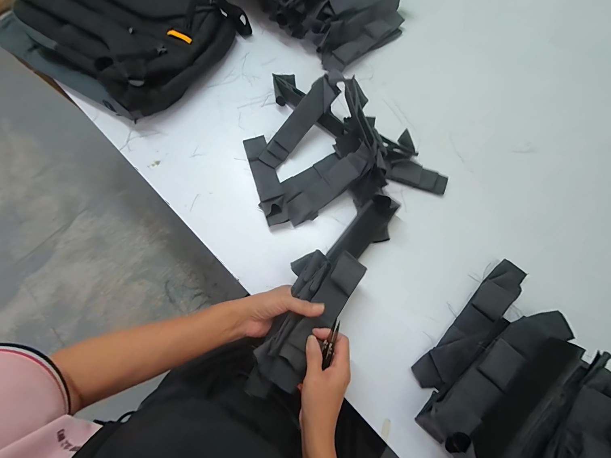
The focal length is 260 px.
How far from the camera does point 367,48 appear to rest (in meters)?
0.61

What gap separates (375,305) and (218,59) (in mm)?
655

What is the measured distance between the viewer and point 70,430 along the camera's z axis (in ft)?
0.66

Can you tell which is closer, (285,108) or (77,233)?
(285,108)

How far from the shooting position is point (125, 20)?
0.66 m

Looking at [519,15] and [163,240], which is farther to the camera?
[163,240]

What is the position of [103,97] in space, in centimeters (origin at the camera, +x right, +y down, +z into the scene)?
(-43.6, -28.4, 56.5)

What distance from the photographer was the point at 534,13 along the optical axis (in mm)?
842

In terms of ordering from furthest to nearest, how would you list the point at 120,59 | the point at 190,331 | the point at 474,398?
the point at 120,59, the point at 474,398, the point at 190,331

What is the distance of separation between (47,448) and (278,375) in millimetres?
215

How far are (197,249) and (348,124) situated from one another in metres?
1.05

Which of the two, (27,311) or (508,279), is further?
(27,311)

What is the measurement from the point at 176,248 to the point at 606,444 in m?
1.41

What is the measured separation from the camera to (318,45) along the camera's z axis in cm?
60.1

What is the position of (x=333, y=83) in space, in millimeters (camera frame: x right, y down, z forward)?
(52, -266, 478)

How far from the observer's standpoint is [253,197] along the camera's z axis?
51.1 cm

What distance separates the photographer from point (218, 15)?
59.8cm

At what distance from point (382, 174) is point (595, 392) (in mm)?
378

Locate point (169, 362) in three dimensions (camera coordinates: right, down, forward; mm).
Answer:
(-160, 156, 307)

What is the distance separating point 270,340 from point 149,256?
4.131 feet

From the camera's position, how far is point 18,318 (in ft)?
4.45

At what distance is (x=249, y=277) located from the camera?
0.47m

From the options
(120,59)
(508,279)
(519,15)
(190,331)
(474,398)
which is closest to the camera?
(190,331)
